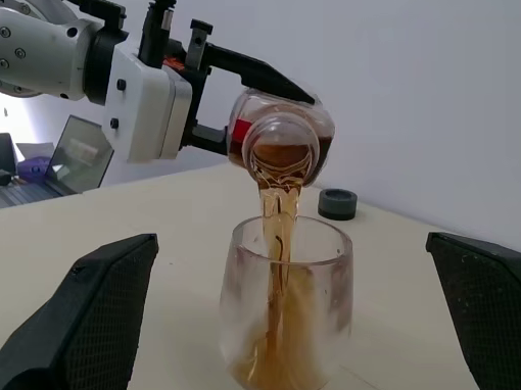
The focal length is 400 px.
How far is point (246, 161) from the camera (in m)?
0.21
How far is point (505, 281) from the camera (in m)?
0.07
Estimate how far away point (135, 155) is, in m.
0.20
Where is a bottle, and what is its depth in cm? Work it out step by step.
Pixel: (276, 127)
Opposite edges: (229, 127), (330, 144)
Apparent span = √((330 − 229)² + (144 − 127)²) = 102 px
True span ≈ 5.7 cm
Depth = focal length × true span / apparent span = 400 × 5.7 / 102 = 22.4 cm
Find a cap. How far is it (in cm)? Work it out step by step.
Pixel: (337, 203)
Opposite edges: (318, 204), (356, 204)
Apparent span = 356 − 318 = 38 px
True span ≈ 6.2 cm
Depth = focal length × true span / apparent span = 400 × 6.2 / 38 = 65.3 cm
